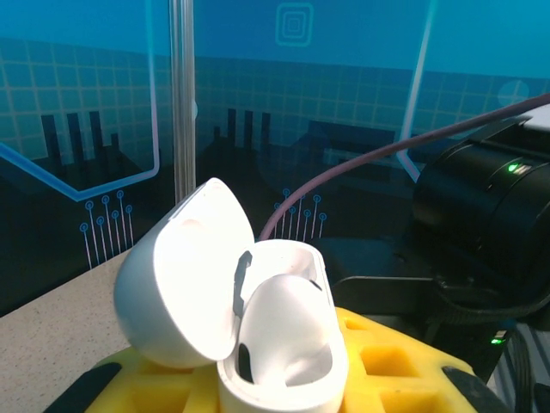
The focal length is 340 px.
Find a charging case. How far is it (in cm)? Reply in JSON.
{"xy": [174, 286], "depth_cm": 5.2}
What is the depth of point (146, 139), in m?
0.732
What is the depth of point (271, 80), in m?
0.702
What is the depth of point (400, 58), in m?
0.594
